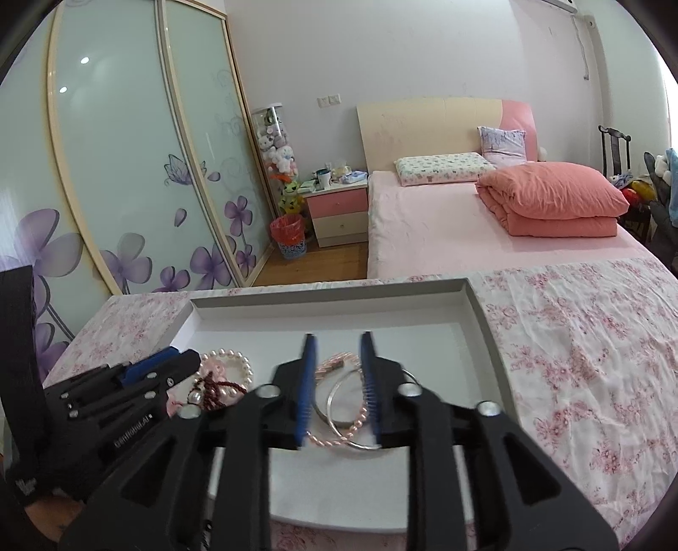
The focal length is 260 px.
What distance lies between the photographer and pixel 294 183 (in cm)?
195.9

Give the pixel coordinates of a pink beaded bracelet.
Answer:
[334,360]

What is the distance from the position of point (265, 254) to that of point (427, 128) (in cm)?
162.5

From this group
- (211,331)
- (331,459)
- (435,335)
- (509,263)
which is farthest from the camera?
(509,263)

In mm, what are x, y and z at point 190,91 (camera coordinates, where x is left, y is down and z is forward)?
(913, -1134, 1124)

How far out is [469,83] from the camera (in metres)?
1.458

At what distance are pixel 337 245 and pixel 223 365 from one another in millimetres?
1820

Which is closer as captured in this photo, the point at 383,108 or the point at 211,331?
the point at 211,331

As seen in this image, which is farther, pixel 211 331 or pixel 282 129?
pixel 282 129

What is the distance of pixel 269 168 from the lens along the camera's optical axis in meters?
1.904

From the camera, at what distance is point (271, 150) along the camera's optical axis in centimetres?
179.2

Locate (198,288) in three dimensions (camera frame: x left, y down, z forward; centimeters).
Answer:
(77.5, 7.0, 130.3)

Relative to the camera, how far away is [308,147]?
195.6cm

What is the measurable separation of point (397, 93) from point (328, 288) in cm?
200.9

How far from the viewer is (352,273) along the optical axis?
5.501ft

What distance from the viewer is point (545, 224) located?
0.784 metres

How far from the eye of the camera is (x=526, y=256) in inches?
30.32

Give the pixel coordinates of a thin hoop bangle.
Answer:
(339, 418)

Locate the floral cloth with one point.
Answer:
[572, 360]

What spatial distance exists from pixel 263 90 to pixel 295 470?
2.337 metres
